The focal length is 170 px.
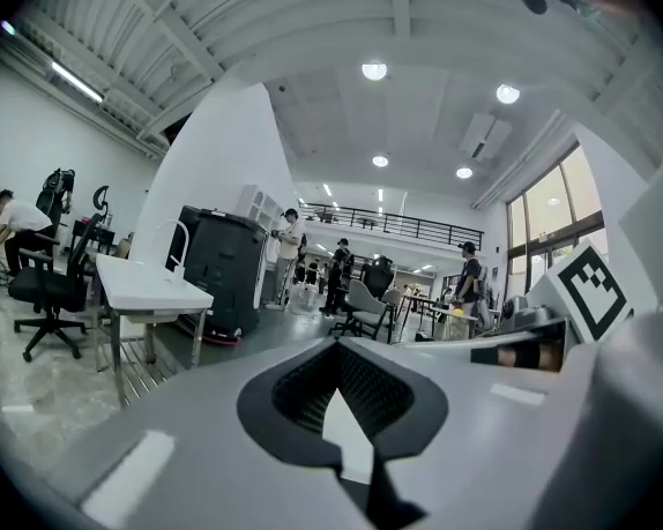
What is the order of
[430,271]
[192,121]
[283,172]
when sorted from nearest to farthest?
[192,121], [283,172], [430,271]

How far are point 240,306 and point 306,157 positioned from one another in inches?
297.62

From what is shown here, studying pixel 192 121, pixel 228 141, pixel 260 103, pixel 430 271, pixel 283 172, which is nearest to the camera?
pixel 192 121

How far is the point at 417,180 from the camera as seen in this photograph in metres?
5.860

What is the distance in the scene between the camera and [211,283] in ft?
3.777

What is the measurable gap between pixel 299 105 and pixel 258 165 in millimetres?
3931

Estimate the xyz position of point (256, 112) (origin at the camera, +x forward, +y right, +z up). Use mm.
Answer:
(2117, -1240, 2476)

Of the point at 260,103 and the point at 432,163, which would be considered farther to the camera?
the point at 432,163

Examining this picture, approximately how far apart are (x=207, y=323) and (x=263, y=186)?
263.5cm

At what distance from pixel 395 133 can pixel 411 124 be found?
652 mm

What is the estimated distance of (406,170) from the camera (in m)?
5.850

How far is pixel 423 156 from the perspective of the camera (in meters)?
5.189

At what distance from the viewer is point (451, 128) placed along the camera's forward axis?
145.19 inches

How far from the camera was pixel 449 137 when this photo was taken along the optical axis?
401.1 cm

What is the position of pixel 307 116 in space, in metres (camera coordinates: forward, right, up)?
(4.779, -0.841, 5.135)

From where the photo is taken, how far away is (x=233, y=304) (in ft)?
3.987

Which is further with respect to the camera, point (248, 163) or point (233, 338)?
point (248, 163)

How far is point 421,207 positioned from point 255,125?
6347 mm

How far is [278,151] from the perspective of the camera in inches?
120.40

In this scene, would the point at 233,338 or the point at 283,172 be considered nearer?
the point at 233,338

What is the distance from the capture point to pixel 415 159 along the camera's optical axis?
215.87 inches

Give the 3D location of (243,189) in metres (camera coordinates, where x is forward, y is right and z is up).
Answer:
(2.462, -1.421, 1.185)

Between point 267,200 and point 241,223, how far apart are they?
192.1cm
